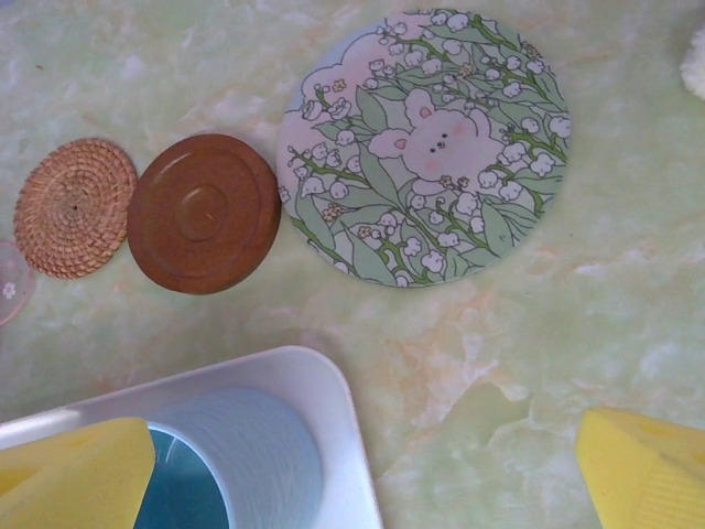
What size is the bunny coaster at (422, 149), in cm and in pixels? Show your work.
Actual size ≈ 18.0 cm
Edge pixels: (328, 260), (518, 35)
Size in pixels = sqrt((518 - 328)^2 + (260 - 35)^2) = 294 px
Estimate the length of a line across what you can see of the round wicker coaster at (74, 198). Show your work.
Actual size ≈ 10.6 cm
Edge pixels: (60, 276), (86, 139)
Size in pixels = sqrt((86 - 60)^2 + (276 - 139)^2) = 139 px
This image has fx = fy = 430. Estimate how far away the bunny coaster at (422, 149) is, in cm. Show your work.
Distance from the camera = focal length * actual size / size in pixels = 430 * 18.0 / 294 = 26.3 cm
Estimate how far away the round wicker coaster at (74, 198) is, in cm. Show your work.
Distance from the camera = focal length * actual size / size in pixels = 430 * 10.6 / 139 = 32.8 cm
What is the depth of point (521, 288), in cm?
23.6
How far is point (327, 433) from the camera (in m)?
0.242
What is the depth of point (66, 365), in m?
0.297
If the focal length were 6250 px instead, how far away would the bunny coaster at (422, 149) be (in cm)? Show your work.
Distance from the camera = focal length * actual size / size in pixels = 6250 * 18.0 / 294 = 382.7 cm
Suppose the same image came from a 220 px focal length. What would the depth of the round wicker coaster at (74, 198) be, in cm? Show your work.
Distance from the camera = focal length * actual size / size in pixels = 220 * 10.6 / 139 = 16.8 cm
